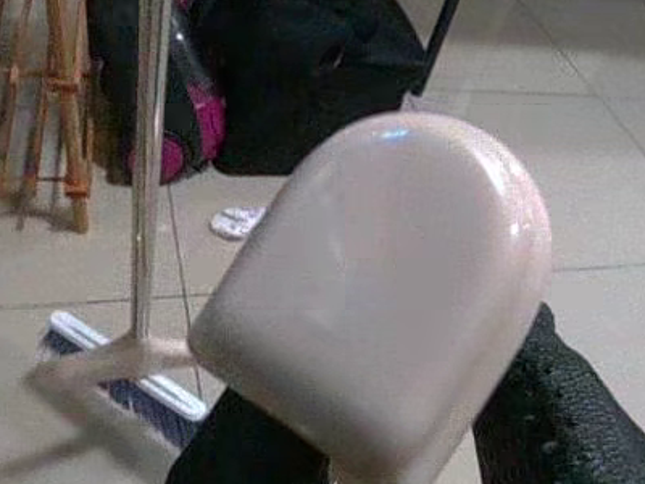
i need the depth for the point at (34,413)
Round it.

Approximately 80 cm

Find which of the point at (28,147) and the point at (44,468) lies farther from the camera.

The point at (28,147)

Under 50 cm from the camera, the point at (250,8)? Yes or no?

No

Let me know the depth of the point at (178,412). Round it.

Approximately 67 cm

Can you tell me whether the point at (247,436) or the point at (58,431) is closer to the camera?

The point at (247,436)

